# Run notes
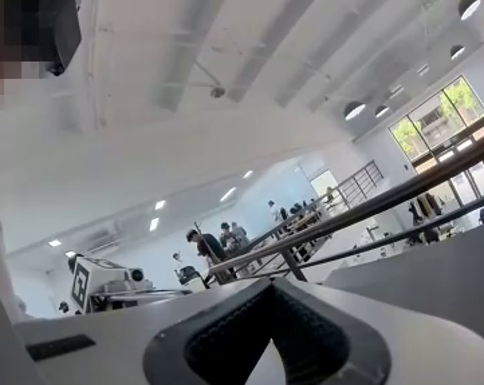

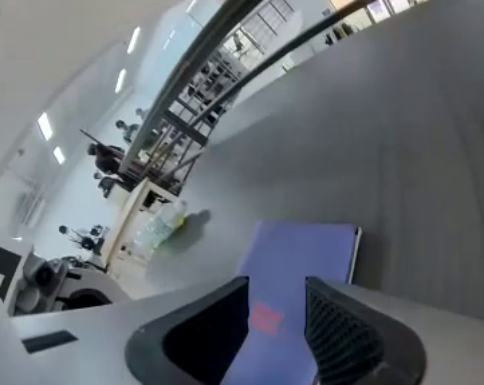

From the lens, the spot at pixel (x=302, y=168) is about 0.9 ft away.
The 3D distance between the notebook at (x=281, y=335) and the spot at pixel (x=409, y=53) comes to 1.4 ft.
